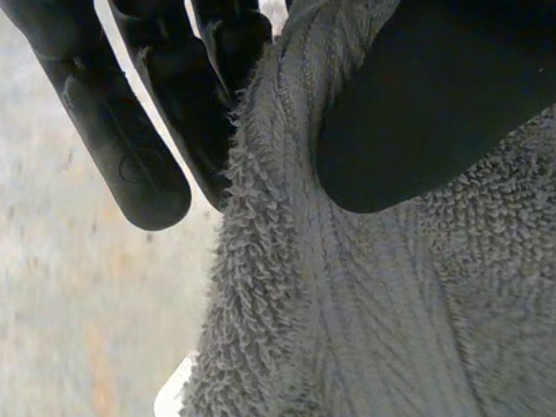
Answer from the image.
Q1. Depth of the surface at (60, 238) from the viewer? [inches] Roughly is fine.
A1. 21

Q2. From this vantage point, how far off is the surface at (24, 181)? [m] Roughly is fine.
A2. 0.56

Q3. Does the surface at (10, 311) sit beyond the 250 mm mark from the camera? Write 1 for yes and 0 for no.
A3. 1

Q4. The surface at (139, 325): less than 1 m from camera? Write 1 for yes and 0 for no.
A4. 1

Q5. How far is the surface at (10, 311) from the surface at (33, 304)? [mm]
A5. 23

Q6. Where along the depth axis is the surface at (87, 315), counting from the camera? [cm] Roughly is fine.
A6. 52

